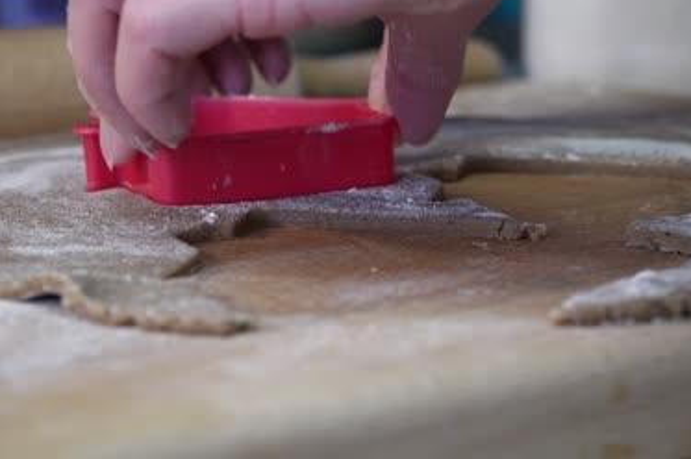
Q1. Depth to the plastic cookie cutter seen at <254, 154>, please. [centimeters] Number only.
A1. 42.1

